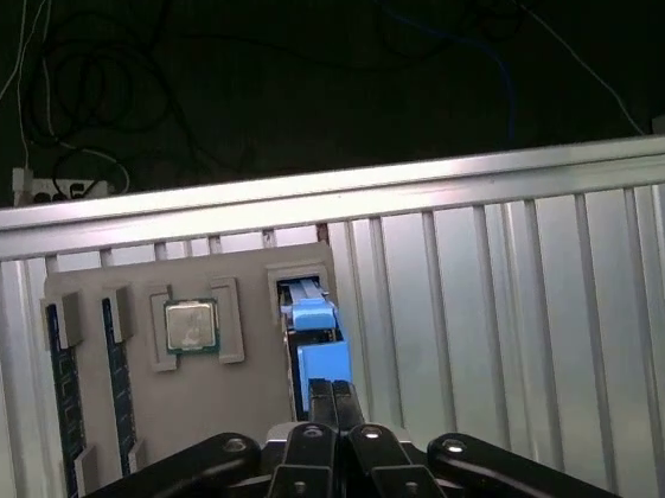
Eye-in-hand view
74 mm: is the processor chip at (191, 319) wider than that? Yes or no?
No
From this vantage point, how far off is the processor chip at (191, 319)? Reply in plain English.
The range from the camera to the processor chip at (191, 319) is 0.323 m.
